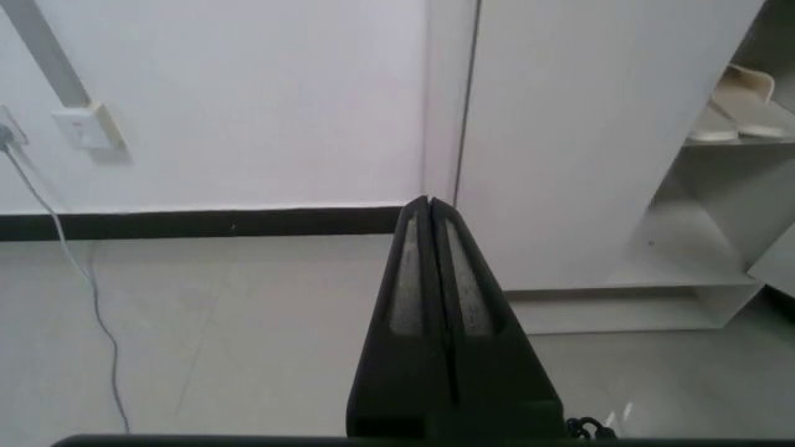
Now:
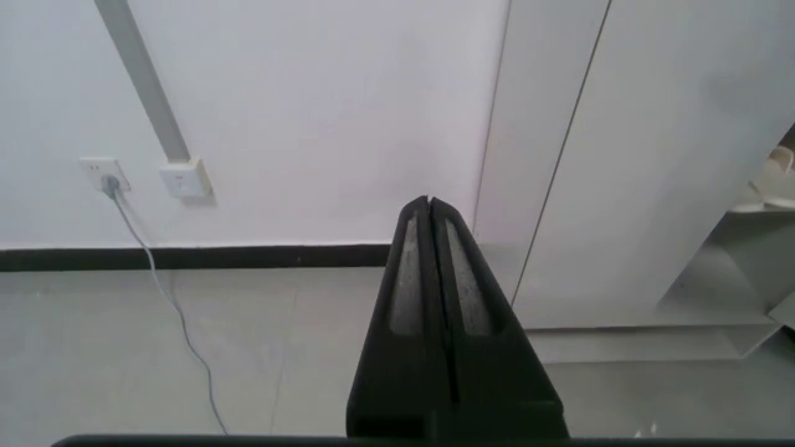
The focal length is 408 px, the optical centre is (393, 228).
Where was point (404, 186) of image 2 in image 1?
[337, 137]
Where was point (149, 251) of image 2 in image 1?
[57, 218]
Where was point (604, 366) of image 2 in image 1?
[567, 338]
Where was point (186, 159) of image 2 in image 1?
[85, 102]
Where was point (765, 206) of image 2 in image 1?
[741, 137]
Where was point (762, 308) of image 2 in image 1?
[740, 265]
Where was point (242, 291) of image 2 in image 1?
[166, 261]
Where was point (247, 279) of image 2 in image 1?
[173, 249]
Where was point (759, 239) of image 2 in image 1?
[736, 187]
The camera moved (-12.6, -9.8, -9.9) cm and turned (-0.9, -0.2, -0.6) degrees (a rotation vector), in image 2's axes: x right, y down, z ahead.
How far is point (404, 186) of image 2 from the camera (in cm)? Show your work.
In image 1: (337, 137)
Lens distortion: small
Corrected for the turn = (337, 137) rotated by (0.9, 0.2, 0.6) degrees = (339, 130)
Shift in x = 339 − 404 = -65 px
Pixels from centre = 339 − 393 = -54 px
Depth = (focal length × move right − pixels from centre × move ahead) ÷ shift = (408 × (-12.6) − (-54) × (-9.9)) ÷ (-65) = (-5140.8 − 534.6) ÷ (-65) = -5675.4 ÷ (-65) = 87.3 cm
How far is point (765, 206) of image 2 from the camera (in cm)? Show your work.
In image 1: (741, 137)
Lens distortion: too large to triangulate
Depth ≈ 67.0 cm
